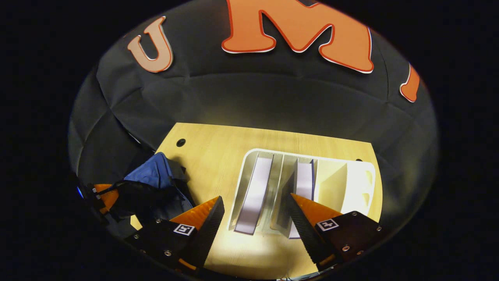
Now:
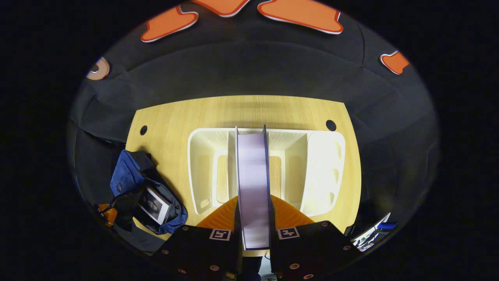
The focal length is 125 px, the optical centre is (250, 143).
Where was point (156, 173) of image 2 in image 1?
[186, 187]
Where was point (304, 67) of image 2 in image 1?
[342, 108]
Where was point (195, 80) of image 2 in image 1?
[248, 108]
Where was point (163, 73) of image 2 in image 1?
[221, 94]
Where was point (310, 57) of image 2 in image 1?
[348, 98]
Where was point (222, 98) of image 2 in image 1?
[266, 130]
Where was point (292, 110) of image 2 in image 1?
[327, 149]
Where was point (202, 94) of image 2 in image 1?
[249, 124]
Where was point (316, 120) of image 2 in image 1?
[346, 157]
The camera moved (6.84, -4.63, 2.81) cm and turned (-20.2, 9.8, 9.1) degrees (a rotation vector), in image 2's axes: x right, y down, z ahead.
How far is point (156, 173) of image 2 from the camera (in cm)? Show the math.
In image 1: (186, 187)
Lens distortion: too large to triangulate
Depth ≈ 38.5 cm
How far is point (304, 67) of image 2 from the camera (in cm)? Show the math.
In image 1: (342, 108)
Lens distortion: too large to triangulate
Depth ≈ 25.4 cm
